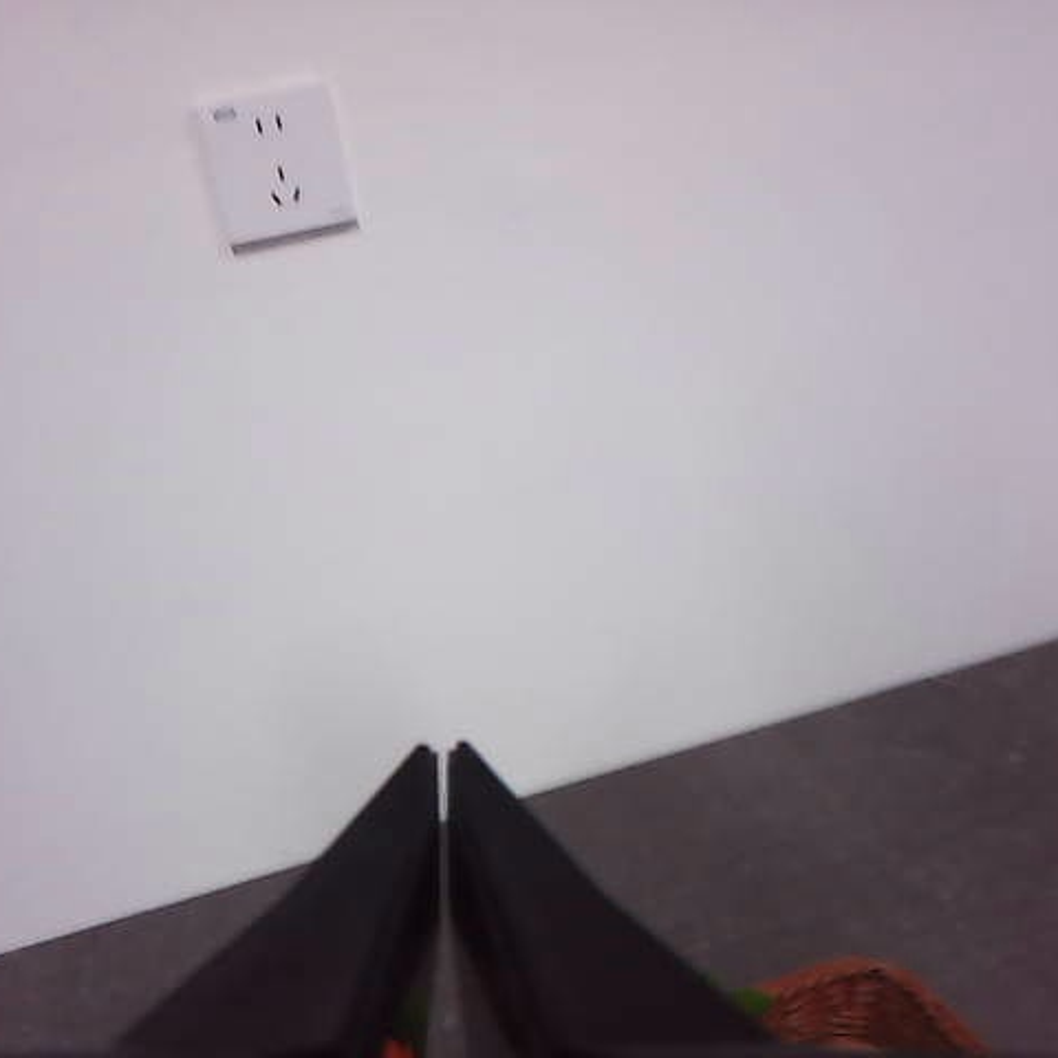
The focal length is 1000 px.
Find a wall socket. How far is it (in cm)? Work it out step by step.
Position in the image: (274, 144)
Edge pixels: (212, 179), (342, 151)
Size in pixels = sqrt((342 - 212)^2 + (179 - 151)^2) = 133 px
True size: about 8.8 cm
Depth = focal length * true size / size in pixels = 1000 * 8.8 / 133 = 66.2 cm
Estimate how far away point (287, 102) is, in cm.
65.9
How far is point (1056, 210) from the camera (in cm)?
79.8
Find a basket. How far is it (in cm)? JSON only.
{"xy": [860, 1003], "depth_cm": 51.9}
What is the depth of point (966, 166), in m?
0.772
